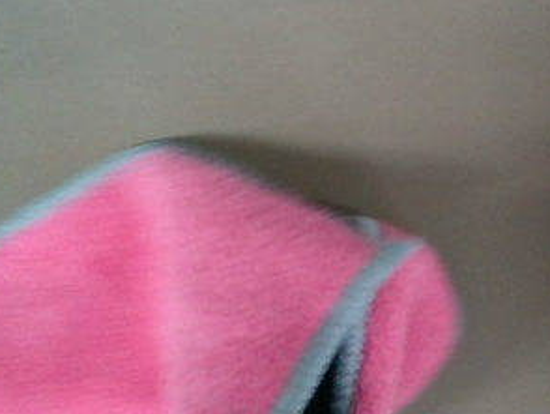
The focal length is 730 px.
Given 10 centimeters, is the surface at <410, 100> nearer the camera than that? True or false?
False.
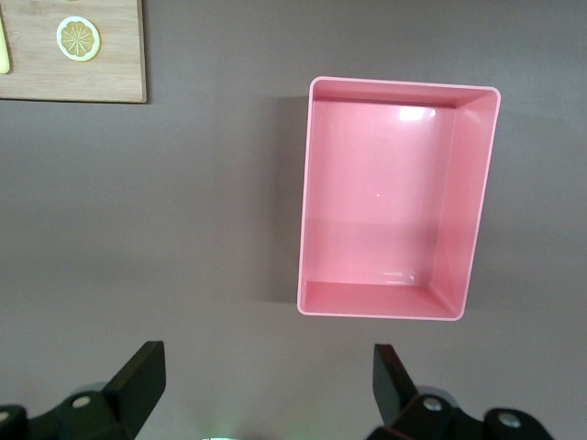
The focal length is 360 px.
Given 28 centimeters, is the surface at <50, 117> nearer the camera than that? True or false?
False.
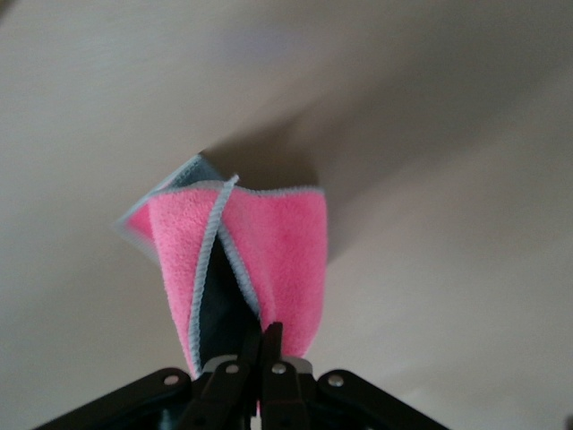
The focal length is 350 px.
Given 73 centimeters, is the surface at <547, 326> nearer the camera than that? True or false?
True.
